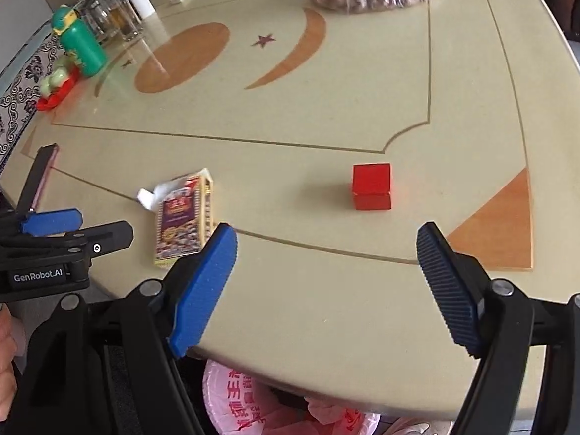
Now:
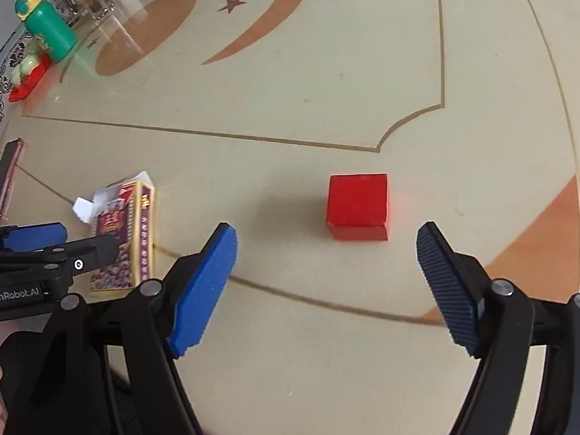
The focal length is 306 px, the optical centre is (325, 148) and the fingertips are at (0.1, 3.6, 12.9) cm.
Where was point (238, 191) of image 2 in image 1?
[281, 181]
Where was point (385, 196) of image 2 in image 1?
[389, 177]
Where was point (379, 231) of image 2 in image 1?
[387, 202]
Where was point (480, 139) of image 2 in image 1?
[455, 144]
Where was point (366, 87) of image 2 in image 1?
[374, 109]
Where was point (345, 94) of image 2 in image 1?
[359, 114]
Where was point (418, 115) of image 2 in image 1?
[411, 128]
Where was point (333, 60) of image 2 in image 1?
[349, 89]
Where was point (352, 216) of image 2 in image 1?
[369, 189]
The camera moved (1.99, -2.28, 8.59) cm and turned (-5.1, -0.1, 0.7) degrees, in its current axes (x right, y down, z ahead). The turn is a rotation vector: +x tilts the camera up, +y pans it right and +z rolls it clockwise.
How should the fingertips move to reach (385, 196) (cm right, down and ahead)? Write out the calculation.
Match in image 1: (389, 177)
Lens distortion: small
Corrected for the turn = (389, 177) rotated by (5.1, 0.1, -0.7) degrees = (389, 149)
Shift in y = 149 - 196 = -47 px
Pixels from centre = 149 - 148 = 1 px
Depth = (focal length * move down - pixels from centre * move ahead) / shift = (306 * (-2.28) - 1 * 8.59) / (-47) = (-697.68 - 8.59) / (-47) = -706.27 / (-47) = 15.0 cm
Right of the camera = (x - centre x) * depth / focal length = (385 - 325) * 15.0 / 306 = 2.9 cm
Down from the camera = (y - centre y) * depth / focal length = (196 - 148) * 15.0 / 306 = 2.4 cm
Offset = (right, down, depth) - fingertips = (2.9, 2.4, 15.0) - (0.1, 3.6, 12.9) = (2.8, -1.2, 2.1) cm
Between the fingers? no
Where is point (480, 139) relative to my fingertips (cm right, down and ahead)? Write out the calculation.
Match in image 1: (455, 144)
Lens distortion: too large to triangulate
Depth: about 18.2 cm
Right of the camera: about 10.1 cm
Down from the camera: about -0.6 cm
Offset = (right, down, depth) - fingertips = (10.1, -0.6, 18.2) - (0.1, 3.6, 12.9) = (10.0, -4.2, 5.3) cm
Between the fingers? no
